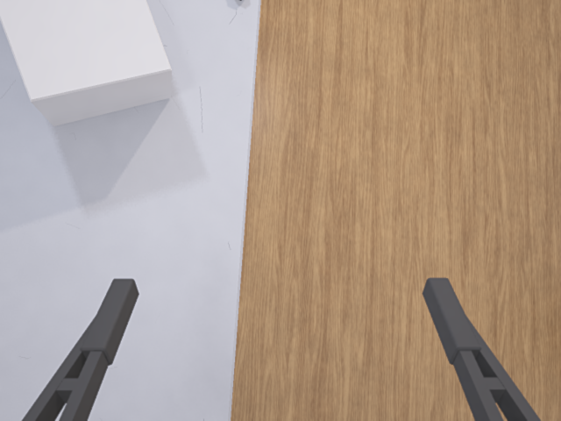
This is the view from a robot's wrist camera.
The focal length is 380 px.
Which sits closer to the camera, the box at [86, 55] or the spot at [306, 279], in this frame?
Answer:
the box at [86, 55]
Could you estimate how far the spot at [286, 85] is from the camera? No need to be exact.
Answer:
118 centimeters
Which has the lower depth value, the spot at [557, 33] or the spot at [276, 181]?
Answer:
the spot at [276, 181]
Length of the straight line joining the box at [86, 55] and the spot at [286, 85]? No need to be exact.
Answer:
104 centimeters
How do the spot at [29, 24] and the spot at [450, 43] compare, which is closer to the camera?
Answer:
the spot at [29, 24]
Checking: how far is the spot at [128, 46] from my camera right now? No need to be exact.
Answer:
20 centimeters
